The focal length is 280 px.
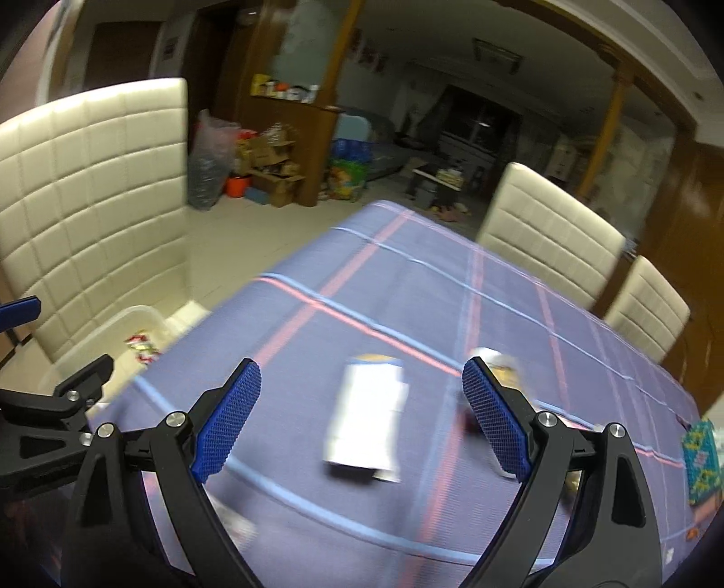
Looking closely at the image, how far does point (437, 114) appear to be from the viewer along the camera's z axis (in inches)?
186.60

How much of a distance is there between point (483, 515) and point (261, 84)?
111.54 inches

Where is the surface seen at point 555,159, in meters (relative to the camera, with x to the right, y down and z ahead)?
(3.228, -2.162, 3.424)

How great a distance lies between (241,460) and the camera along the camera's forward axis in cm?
13.4

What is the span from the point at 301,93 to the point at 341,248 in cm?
230.0

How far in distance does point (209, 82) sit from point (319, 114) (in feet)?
4.522

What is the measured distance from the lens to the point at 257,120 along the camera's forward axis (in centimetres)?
198.8

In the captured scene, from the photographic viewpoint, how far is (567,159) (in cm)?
315.8

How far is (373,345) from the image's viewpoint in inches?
9.58

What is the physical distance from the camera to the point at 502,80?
3482 millimetres

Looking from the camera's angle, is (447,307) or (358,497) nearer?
(358,497)

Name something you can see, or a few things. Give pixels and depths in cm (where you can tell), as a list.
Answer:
- patterned green-and-yellow packet [702,465]
- table [407,289]: 32.9 cm
- white carton [369,421]: 14.9 cm

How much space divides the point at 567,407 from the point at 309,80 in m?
2.729

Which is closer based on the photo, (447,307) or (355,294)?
(355,294)

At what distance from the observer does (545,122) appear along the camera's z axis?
381.4cm

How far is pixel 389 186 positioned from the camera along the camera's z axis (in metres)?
3.458

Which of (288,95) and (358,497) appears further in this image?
(288,95)

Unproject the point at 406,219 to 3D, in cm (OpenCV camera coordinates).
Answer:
(8.5, -13.5, 51.4)
